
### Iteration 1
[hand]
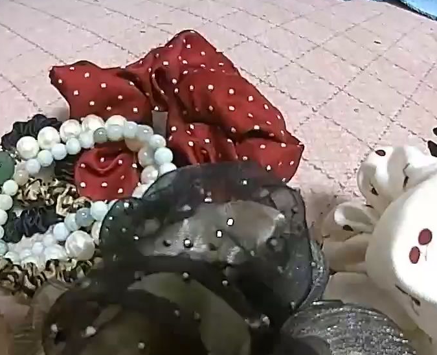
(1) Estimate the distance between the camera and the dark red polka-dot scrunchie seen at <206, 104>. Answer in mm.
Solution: 142
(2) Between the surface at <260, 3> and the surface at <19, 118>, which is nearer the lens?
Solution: surface at <19, 118>
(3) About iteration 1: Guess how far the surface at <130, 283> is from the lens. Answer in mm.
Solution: 62

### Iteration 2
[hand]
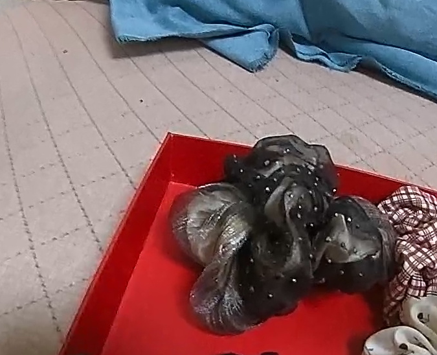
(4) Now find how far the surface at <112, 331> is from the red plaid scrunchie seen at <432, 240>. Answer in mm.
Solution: 158
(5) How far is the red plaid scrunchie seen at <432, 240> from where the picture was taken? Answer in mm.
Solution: 176

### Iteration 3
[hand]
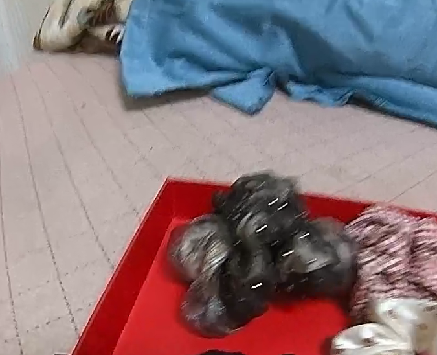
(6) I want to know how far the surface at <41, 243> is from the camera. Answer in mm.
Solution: 267
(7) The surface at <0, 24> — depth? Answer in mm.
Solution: 950

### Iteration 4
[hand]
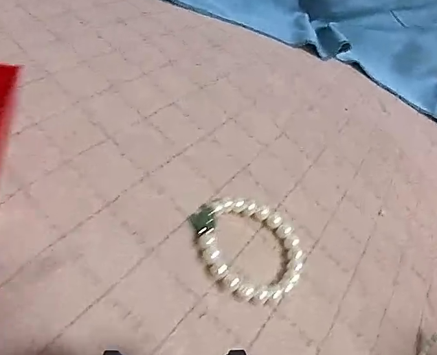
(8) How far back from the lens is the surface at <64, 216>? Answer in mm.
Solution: 190

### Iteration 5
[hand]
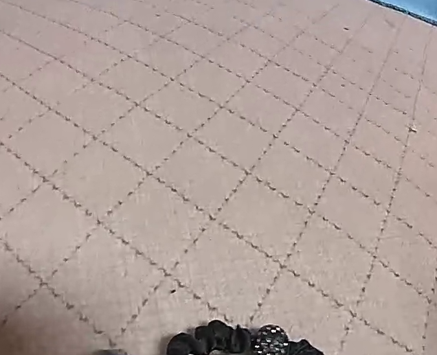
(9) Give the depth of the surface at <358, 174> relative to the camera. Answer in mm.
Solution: 203
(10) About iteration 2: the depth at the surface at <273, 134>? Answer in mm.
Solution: 306
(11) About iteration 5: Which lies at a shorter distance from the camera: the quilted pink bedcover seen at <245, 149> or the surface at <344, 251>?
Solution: surface at <344, 251>
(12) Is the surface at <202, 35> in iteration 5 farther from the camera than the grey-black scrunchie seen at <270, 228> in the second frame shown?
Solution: yes
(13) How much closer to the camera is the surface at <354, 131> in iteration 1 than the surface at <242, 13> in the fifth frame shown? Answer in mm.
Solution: 121
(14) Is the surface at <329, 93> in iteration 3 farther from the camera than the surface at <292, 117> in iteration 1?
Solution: yes
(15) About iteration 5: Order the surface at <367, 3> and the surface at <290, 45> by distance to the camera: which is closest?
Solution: surface at <290, 45>
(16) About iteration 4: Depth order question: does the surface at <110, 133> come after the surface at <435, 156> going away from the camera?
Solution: no
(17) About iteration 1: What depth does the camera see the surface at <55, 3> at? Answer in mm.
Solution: 306
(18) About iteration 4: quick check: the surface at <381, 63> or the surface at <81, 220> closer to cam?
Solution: surface at <81, 220>
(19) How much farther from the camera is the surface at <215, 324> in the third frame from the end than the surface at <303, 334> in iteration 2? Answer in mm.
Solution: 25
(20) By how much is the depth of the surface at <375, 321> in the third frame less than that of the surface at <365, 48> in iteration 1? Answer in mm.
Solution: 87
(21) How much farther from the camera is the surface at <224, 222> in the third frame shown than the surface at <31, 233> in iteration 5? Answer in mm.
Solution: 69
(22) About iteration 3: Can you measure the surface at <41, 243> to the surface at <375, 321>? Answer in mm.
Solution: 228
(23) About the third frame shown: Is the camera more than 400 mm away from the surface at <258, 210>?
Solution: no
